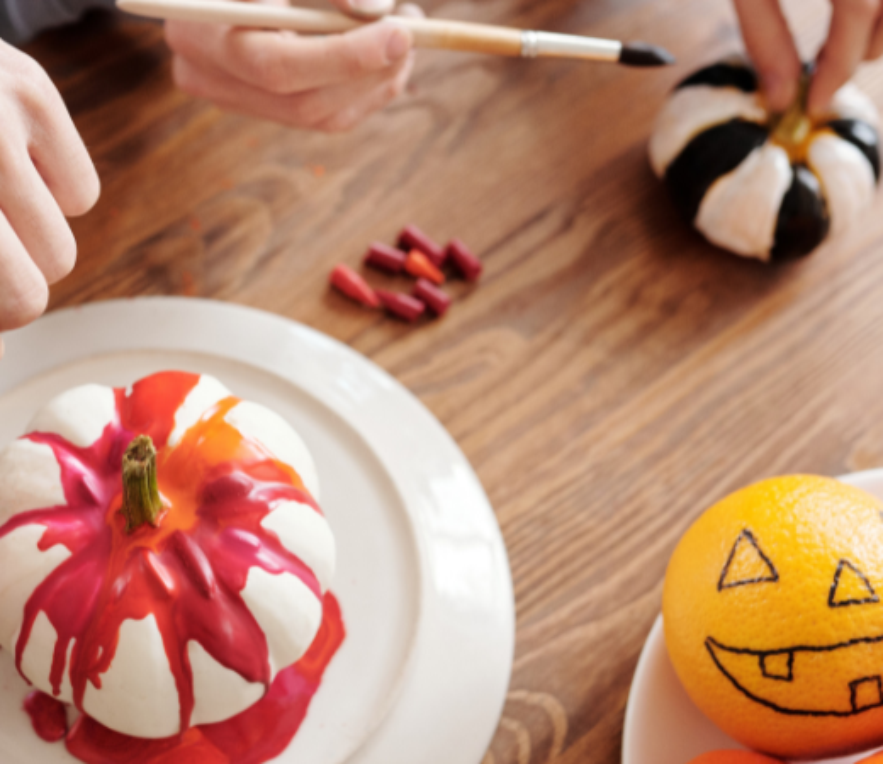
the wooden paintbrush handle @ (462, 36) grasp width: 0.9 centimeters.
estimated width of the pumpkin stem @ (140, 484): 0.9 centimeters.
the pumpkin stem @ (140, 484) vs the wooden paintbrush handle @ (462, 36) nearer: The pumpkin stem.
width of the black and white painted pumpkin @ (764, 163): 8.3 centimeters.
